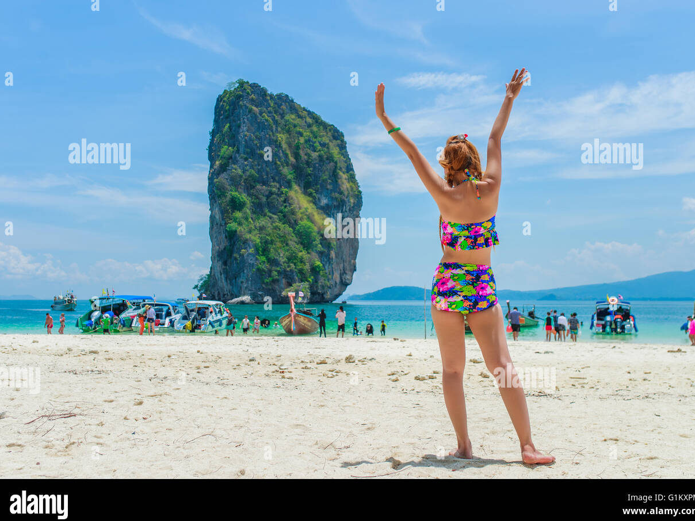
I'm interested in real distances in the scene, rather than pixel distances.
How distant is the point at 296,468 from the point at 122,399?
3.00 meters

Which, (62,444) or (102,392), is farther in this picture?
(102,392)

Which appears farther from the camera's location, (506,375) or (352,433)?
(352,433)

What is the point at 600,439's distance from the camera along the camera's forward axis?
154 inches

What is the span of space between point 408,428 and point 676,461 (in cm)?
211

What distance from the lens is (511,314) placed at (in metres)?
23.3

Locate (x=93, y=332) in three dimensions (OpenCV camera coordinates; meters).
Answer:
(-15.57, 4.39, 29.04)

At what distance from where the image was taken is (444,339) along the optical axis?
3.09m

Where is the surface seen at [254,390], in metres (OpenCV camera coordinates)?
(-1.25, 1.75, 6.35)

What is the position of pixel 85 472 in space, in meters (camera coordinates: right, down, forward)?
(-1.70, 1.38, 3.09)

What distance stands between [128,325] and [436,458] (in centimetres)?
3003

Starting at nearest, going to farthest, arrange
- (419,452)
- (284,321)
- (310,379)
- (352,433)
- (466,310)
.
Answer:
(466,310) → (419,452) → (352,433) → (310,379) → (284,321)

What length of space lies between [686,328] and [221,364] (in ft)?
110

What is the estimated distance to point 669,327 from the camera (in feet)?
145

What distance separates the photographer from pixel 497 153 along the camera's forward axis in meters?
3.23

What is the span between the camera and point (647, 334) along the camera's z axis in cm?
3395

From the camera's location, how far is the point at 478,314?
9.78 feet

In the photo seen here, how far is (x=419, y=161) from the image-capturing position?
10.2 ft

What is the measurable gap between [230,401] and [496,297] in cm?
364

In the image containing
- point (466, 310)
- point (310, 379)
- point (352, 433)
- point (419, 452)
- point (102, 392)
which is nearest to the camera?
point (466, 310)

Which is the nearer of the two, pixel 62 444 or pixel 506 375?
pixel 506 375
